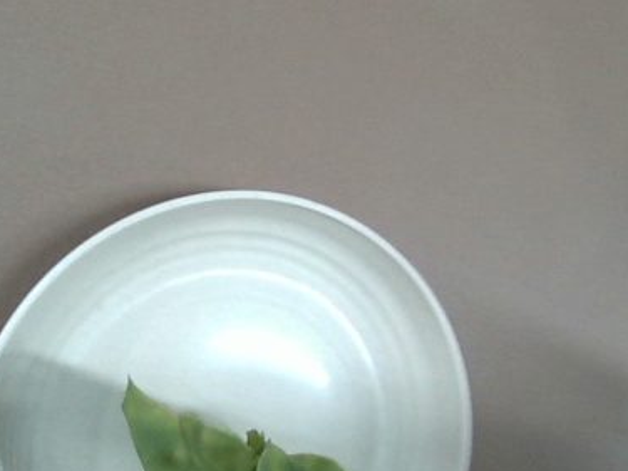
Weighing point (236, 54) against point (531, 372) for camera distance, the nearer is point (236, 54).
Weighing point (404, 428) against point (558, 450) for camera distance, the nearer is point (404, 428).
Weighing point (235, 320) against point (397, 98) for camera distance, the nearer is point (235, 320).
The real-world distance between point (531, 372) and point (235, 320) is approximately 15 cm.
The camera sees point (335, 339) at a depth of 27 cm.
